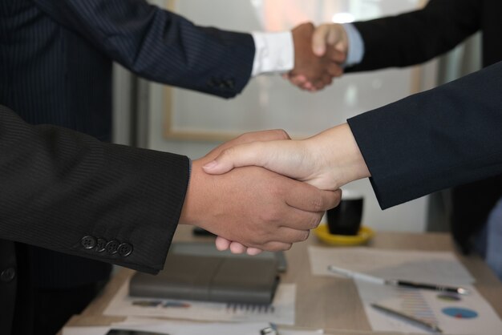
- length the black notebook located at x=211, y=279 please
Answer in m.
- 0.24 m
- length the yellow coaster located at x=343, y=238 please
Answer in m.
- 0.12 m
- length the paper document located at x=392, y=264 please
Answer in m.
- 0.30 m
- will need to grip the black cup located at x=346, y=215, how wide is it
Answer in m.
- 0.09 m
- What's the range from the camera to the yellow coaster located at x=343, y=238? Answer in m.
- 1.79 m
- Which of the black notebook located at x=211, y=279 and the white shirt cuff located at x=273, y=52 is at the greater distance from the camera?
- the white shirt cuff
